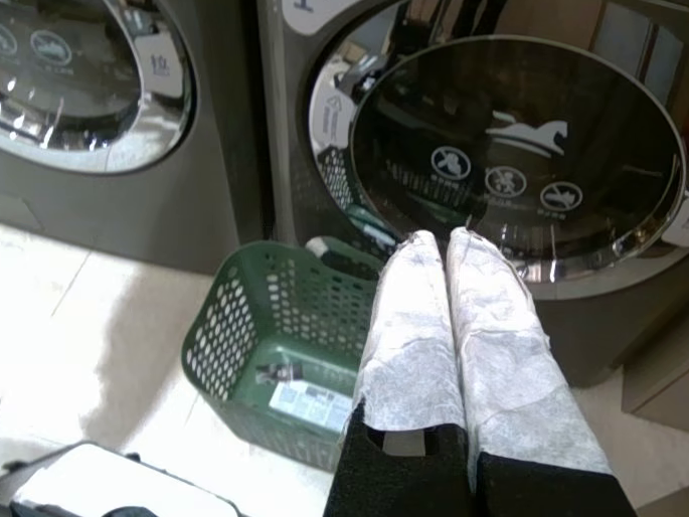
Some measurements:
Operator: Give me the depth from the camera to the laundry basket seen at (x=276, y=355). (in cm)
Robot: Somewhere near 121.6 cm.
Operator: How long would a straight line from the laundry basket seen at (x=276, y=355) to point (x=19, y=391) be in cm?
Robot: Just about 46.5 cm.
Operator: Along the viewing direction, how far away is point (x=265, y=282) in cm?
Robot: Approximately 108.8 cm.
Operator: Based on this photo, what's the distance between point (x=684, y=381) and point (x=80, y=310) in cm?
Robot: Straight line: 110.3 cm.
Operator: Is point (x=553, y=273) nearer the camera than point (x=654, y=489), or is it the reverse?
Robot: Point (x=553, y=273) is nearer.
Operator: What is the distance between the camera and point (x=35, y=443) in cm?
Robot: Approximately 116.7 cm.
